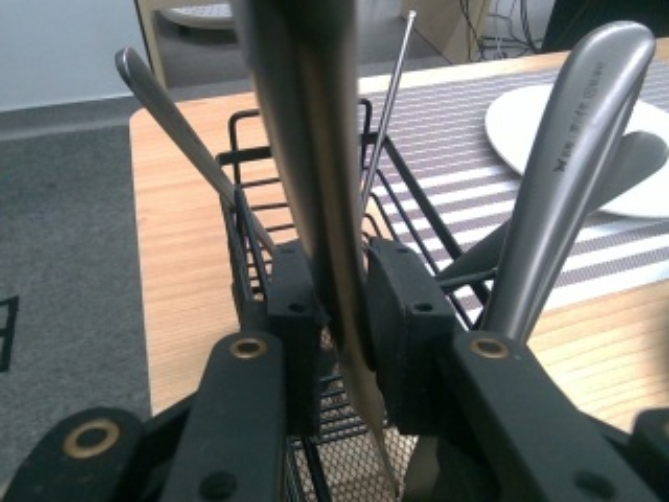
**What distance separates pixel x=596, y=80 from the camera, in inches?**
4.8 in

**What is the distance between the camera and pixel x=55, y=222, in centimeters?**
112.2 cm

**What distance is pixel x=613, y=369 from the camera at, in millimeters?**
295 mm

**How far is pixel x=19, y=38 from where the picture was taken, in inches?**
47.3 in

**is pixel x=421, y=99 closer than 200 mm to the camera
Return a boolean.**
false

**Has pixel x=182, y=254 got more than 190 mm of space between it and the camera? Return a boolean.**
true

